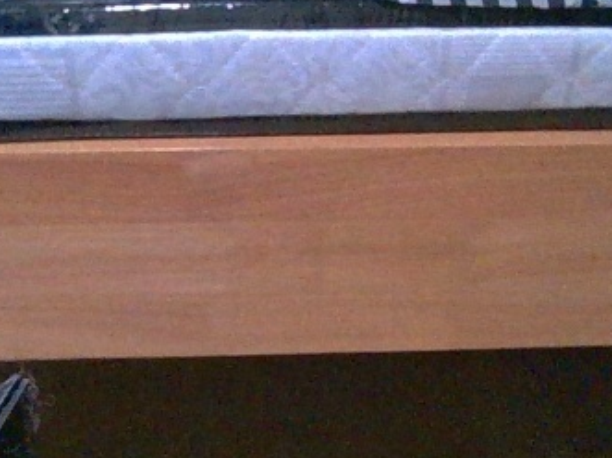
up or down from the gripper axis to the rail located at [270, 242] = down
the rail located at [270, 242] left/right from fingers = 0.009 metres to the left
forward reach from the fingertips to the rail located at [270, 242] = 0.348 metres
